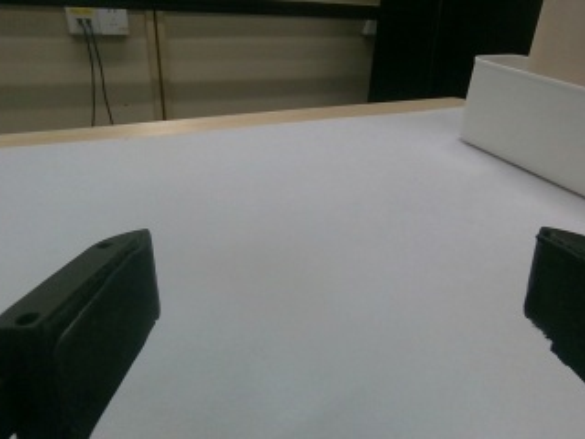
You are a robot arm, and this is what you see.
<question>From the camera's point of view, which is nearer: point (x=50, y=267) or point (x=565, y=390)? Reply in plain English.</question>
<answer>It's point (x=565, y=390).</answer>
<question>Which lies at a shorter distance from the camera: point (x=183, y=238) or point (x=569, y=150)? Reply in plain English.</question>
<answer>Point (x=183, y=238) is the nearer one.</answer>
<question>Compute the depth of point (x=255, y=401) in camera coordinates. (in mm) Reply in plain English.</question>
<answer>The camera is 178 millimetres from point (x=255, y=401).</answer>
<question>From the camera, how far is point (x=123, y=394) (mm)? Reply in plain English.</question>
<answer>176 millimetres from the camera.</answer>
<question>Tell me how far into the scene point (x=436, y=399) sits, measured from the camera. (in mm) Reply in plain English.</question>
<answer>Estimated at 185 millimetres.</answer>
